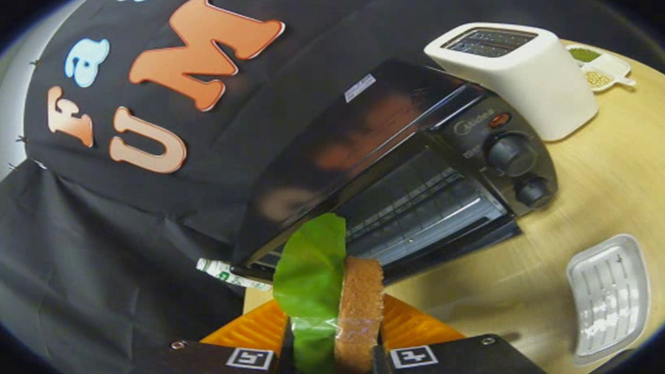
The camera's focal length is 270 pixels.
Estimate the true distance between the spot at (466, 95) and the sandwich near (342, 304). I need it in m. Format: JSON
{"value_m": 0.142}

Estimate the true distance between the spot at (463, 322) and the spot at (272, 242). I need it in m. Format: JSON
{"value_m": 0.209}

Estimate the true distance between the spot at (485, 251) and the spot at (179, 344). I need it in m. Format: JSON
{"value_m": 0.268}

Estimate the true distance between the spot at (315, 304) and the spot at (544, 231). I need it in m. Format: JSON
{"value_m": 0.228}

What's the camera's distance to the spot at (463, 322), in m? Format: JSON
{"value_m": 0.208}

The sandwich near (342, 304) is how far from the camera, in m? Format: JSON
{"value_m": 0.090}

